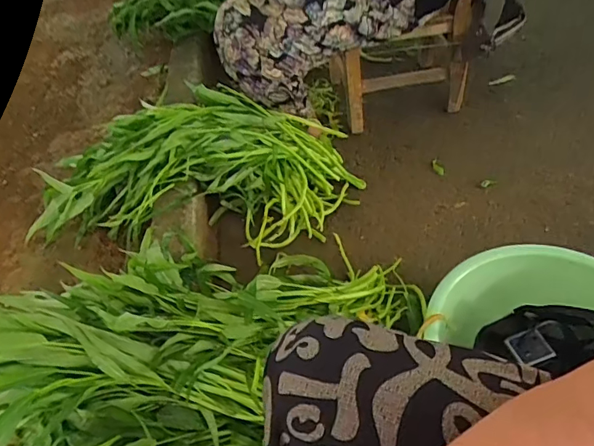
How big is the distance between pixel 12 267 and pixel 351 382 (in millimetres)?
1020

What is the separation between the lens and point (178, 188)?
3.439ft

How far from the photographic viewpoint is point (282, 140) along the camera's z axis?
1.08m

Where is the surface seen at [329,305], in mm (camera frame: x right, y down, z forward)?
(55, 140, 836)

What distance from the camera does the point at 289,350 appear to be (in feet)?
1.22

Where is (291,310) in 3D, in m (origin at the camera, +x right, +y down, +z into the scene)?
(-0.009, 0.147, 0.823)

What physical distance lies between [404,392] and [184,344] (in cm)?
42.4

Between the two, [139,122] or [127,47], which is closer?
[139,122]

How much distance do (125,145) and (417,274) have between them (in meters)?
0.68

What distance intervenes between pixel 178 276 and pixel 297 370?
0.49 m

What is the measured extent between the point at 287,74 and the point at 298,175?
0.701 feet

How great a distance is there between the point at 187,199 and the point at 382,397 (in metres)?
0.77

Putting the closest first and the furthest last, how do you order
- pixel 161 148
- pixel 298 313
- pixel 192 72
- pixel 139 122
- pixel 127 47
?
pixel 298 313
pixel 161 148
pixel 139 122
pixel 192 72
pixel 127 47

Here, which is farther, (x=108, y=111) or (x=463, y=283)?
(x=108, y=111)

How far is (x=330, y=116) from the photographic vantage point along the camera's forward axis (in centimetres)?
151.6

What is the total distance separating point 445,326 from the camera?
2.627 feet

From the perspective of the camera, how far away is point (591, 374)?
0.31 meters

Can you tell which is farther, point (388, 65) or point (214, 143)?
point (388, 65)

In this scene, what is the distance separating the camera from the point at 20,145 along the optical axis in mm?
1445

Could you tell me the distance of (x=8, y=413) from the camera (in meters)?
0.54

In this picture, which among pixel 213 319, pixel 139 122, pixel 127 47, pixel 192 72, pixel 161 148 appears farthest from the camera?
pixel 127 47

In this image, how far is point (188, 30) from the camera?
1596 mm

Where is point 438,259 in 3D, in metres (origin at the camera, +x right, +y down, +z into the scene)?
(0.300, 0.078, 1.040)
